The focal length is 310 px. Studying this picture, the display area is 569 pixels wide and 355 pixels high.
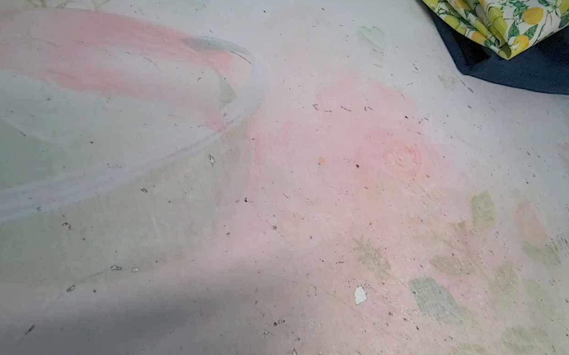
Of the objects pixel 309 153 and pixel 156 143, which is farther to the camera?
pixel 309 153

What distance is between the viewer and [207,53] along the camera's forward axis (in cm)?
27.5

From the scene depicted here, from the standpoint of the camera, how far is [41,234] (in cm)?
17.8

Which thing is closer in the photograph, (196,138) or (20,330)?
(20,330)

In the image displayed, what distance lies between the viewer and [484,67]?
1.235 feet

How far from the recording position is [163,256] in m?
0.185

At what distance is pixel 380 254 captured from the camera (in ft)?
0.718

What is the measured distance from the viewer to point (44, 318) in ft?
0.518

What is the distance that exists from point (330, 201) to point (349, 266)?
49 millimetres

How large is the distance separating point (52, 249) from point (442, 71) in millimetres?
395

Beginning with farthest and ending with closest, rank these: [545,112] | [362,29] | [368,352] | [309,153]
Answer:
[545,112] → [362,29] → [309,153] → [368,352]

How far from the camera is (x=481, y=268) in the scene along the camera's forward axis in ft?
0.773

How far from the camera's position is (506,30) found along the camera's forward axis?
34.0 cm

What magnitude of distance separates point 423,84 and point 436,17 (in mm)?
138

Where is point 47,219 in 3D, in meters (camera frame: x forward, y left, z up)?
(0.182, 0.122, -0.023)

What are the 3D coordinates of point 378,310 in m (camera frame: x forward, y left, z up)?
(0.196, -0.065, -0.086)

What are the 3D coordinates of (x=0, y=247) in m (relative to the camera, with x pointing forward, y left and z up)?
(0.171, 0.137, -0.034)

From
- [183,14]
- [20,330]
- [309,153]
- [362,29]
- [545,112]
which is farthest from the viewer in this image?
[545,112]

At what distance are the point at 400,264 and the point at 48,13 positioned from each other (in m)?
0.293

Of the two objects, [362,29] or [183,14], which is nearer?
[183,14]

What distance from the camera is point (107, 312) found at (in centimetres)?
16.4

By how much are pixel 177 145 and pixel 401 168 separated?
0.180m

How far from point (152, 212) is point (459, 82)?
0.361 meters
